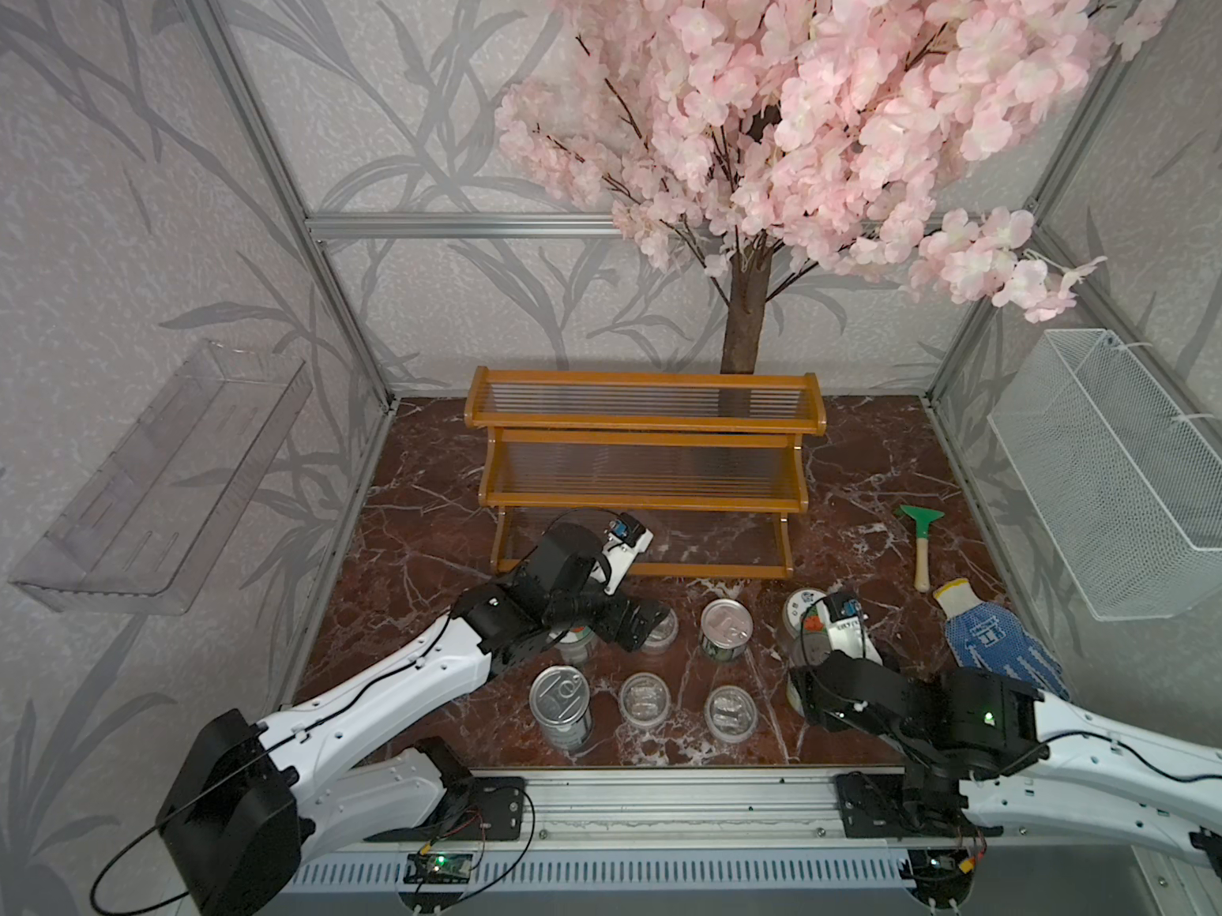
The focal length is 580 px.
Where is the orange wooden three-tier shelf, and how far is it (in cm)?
(709, 463), 113.0 cm
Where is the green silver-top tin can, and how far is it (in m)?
(726, 624), 0.854 m
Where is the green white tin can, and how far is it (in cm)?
(561, 697), 73.5 cm
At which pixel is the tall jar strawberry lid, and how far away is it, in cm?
(582, 646), 82.4 cm
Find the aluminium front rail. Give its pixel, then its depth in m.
(791, 810), 0.767 m
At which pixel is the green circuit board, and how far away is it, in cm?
(454, 863), 72.0 cm
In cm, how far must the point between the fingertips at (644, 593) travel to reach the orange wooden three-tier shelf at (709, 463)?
40.0
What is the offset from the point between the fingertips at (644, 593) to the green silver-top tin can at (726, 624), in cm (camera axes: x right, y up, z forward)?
12.2, -6.2, 6.4
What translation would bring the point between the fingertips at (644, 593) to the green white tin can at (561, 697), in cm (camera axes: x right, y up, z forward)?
-10.6, -11.8, -5.5
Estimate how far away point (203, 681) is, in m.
0.767
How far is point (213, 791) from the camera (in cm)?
39.2
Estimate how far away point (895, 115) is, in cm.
46.0
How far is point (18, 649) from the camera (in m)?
0.541
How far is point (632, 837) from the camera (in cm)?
73.7
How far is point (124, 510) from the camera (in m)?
0.647
